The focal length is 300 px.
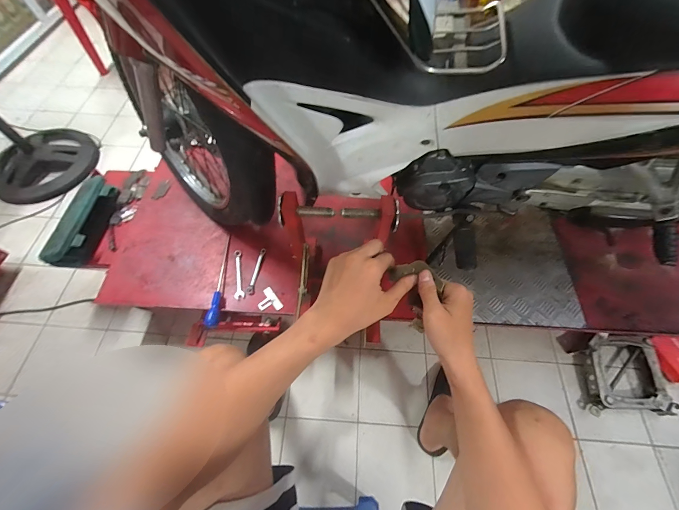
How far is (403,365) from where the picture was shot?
0.888m

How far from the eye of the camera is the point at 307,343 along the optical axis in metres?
0.337

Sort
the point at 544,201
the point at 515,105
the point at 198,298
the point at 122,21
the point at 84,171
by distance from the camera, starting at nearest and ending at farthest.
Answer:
the point at 122,21
the point at 515,105
the point at 544,201
the point at 198,298
the point at 84,171

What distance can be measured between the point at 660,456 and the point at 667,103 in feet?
3.064

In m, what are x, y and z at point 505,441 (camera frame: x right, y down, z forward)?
(0.172, 0.193, 0.309)

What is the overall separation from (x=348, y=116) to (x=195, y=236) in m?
0.595

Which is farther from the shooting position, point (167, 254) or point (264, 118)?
point (167, 254)

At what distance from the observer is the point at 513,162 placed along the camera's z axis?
562 mm

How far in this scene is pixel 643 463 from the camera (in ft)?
2.589

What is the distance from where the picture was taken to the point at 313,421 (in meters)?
0.803

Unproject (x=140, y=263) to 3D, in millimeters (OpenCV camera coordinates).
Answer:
(-532, 23, 797)

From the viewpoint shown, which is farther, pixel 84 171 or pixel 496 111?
pixel 84 171

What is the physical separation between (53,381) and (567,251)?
1.523m

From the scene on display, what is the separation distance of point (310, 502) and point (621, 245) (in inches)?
44.31

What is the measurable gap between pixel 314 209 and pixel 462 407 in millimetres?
348

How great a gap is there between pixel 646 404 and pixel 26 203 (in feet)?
6.510

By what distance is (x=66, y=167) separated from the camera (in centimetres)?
109.0

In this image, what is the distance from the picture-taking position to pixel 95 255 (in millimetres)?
799

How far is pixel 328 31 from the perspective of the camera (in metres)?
0.368

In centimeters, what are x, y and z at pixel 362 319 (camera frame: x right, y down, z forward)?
(2.8, 7.7, 35.4)

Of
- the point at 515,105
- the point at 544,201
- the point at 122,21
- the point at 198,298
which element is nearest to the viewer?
the point at 122,21

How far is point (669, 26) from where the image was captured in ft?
1.020

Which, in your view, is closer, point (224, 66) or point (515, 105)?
point (224, 66)
